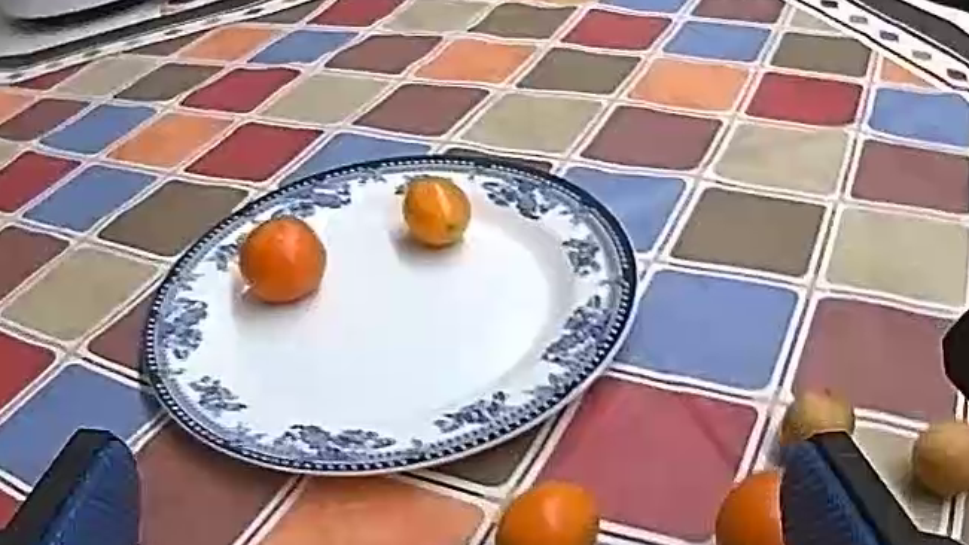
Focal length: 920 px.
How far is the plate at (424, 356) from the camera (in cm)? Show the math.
Actual size ≈ 21.6 cm
Opposite edges: (143, 350), (634, 280)
Size in pixels = √((634 − 143)² + (350 − 280)²) = 496 px
Distance from the camera = focal length × actual size / size in pixels = 920 × 21.6 / 496 = 40.1 cm
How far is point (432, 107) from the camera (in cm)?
58.0
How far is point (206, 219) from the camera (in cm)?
49.5
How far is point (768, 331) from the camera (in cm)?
36.4
